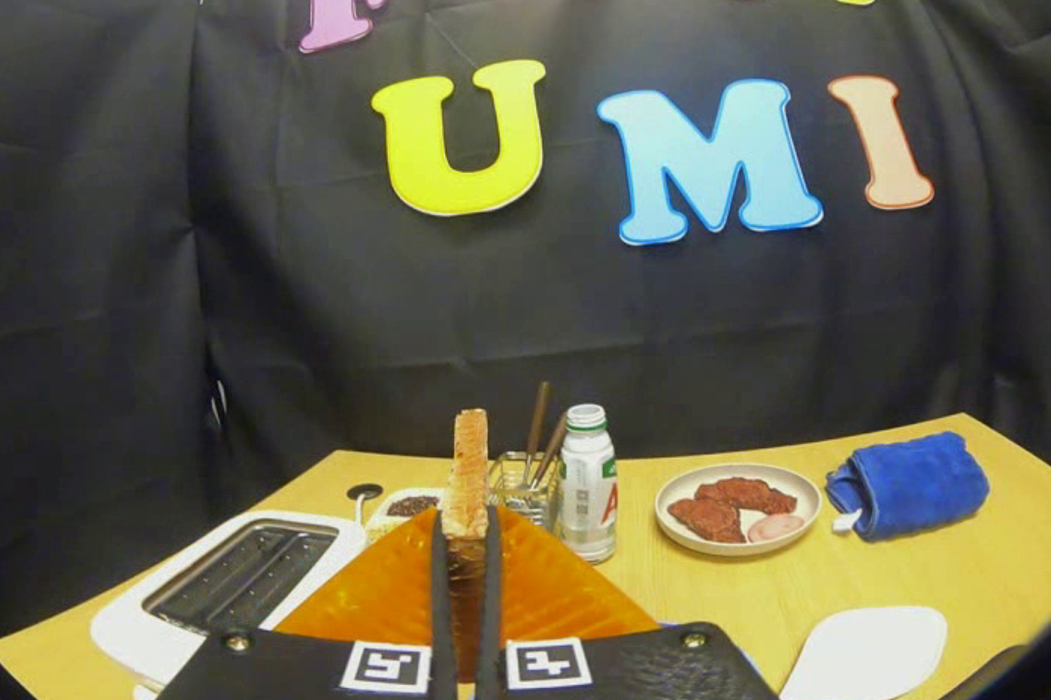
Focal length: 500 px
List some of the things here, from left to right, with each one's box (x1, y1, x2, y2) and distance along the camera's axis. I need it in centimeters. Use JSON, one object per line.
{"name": "bowl of food", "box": [365, 488, 444, 542], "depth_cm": 60.6}
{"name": "yellow letter u", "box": [371, 59, 545, 215], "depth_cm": 87.8}
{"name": "glass cup", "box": [486, 452, 557, 532], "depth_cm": 56.0}
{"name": "white bottle", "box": [557, 405, 618, 564], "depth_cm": 45.1}
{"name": "blue letter m", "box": [598, 79, 824, 245], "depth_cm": 71.5}
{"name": "bowl of food", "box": [654, 462, 822, 556], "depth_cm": 49.0}

